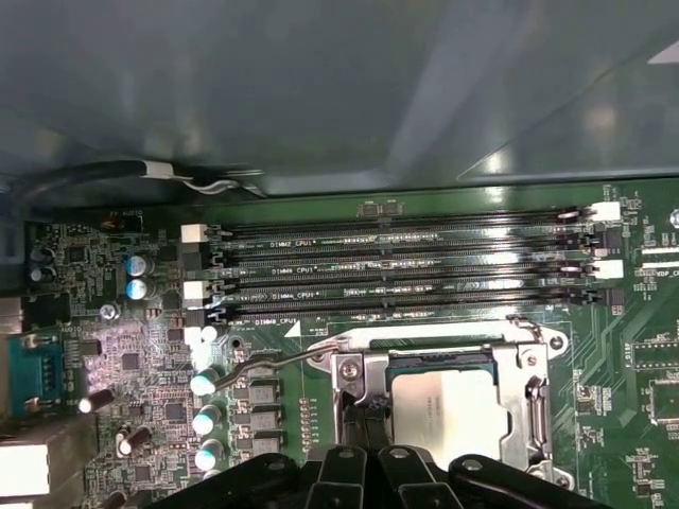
If I'm looking through this camera, how far away is the spot at pixel 41,267? [mm]
Around 165 mm.
How far does the cpu at 451,407 lie from the point of view of this shot? [mm]
Around 158 mm.
Give me the depth of the spot at pixel 397,164. [mm]
Around 134 mm.
